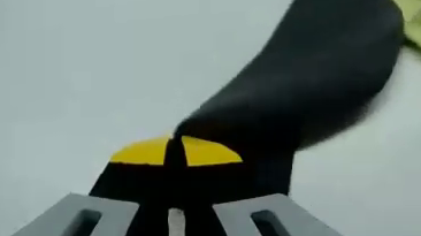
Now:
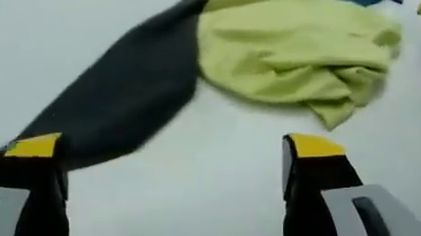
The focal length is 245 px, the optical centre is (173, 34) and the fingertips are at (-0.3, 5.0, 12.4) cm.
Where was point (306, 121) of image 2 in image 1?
out of view
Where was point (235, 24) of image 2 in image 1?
out of view
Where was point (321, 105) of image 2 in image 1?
out of view
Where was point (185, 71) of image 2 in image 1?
[389, 22]
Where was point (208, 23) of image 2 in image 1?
out of view
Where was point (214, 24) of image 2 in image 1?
out of view
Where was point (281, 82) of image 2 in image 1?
out of view
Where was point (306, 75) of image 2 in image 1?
out of view
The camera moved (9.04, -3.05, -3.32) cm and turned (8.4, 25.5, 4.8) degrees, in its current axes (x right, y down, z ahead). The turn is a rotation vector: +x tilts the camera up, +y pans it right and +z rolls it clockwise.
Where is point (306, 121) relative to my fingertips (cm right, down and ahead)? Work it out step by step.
In image 1: out of view, so can't triangulate
Depth ≈ 19.2 cm
Right of the camera ≈ 12.3 cm
Down from the camera ≈ 8.0 cm
From the fingertips = (right, down, depth) - fingertips = (12.3, 8.0, 19.2) - (-0.3, 5.0, 12.4) = (12.6, 3.0, 6.8) cm
Between the fingers? no
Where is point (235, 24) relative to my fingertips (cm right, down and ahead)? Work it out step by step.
In image 1: out of view, so can't triangulate
Depth ≈ 31.8 cm
Right of the camera ≈ 8.2 cm
Down from the camera ≈ -1.3 cm
From the fingertips = (right, down, depth) - fingertips = (8.2, -1.3, 31.8) - (-0.3, 5.0, 12.4) = (8.5, -6.3, 19.4) cm
Between the fingers? no
